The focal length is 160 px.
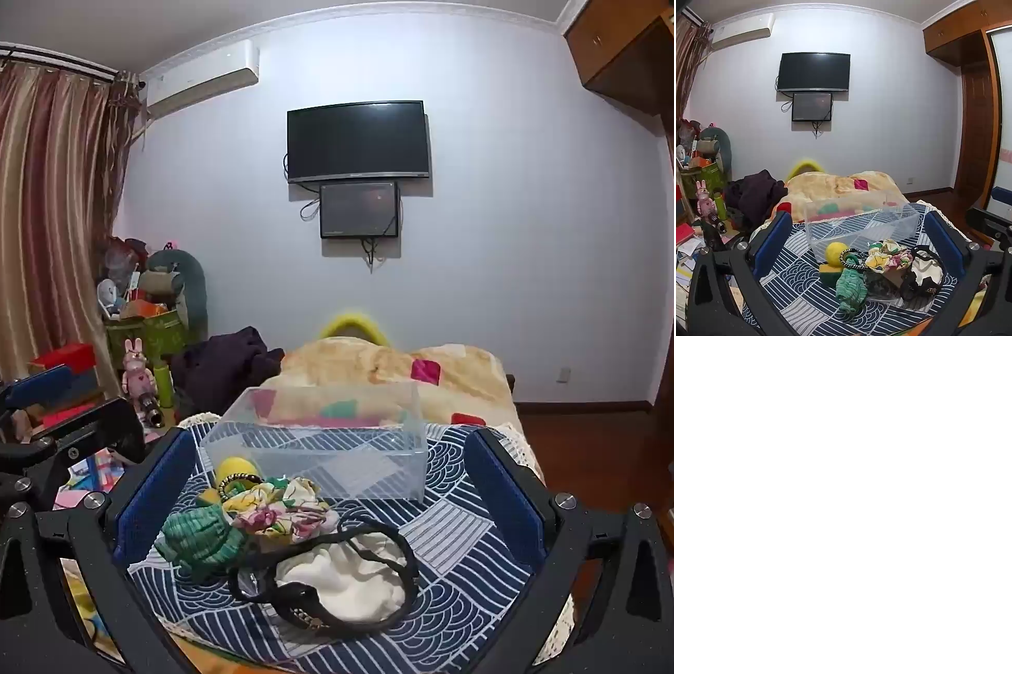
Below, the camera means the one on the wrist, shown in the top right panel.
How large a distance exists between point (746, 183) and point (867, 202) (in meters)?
0.713

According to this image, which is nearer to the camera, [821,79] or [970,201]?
[821,79]

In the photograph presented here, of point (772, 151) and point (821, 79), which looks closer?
point (821, 79)

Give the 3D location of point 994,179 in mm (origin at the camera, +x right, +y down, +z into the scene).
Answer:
(1305, 103, 914)

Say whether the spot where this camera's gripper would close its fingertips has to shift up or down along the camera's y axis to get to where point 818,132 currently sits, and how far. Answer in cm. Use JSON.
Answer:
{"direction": "up", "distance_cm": 40.2}

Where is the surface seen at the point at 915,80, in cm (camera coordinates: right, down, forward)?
(88.3, -112.3, 164.4)

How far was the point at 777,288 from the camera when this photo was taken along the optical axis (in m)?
0.230

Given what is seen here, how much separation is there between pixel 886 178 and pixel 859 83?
112.4 cm

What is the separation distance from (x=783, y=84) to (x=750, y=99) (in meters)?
0.405

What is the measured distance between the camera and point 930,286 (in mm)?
167

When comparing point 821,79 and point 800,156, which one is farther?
point 800,156

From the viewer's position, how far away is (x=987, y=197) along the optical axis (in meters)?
0.963

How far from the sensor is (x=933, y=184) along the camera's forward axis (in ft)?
6.893

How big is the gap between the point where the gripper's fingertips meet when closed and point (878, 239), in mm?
236

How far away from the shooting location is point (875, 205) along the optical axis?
0.484m

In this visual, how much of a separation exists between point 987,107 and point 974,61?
721mm

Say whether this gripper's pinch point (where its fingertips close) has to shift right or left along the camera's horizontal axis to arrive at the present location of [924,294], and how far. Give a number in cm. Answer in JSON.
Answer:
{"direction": "right", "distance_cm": 10.5}

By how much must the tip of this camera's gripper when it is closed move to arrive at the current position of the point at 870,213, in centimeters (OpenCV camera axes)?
(6.9, 10.8, 35.1)

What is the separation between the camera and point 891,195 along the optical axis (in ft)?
1.483

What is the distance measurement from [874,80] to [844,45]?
558 millimetres

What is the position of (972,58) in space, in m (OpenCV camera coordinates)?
(1.688, -1.508, 1.209)

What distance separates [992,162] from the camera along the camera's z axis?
2.955 ft

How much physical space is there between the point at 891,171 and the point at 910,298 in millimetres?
1814

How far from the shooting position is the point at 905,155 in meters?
1.877

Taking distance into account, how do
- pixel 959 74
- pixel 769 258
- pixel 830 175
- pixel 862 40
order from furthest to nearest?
pixel 959 74
pixel 862 40
pixel 830 175
pixel 769 258

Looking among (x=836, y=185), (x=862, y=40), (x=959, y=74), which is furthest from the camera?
(x=959, y=74)

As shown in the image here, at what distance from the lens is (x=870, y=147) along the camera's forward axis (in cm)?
176.9
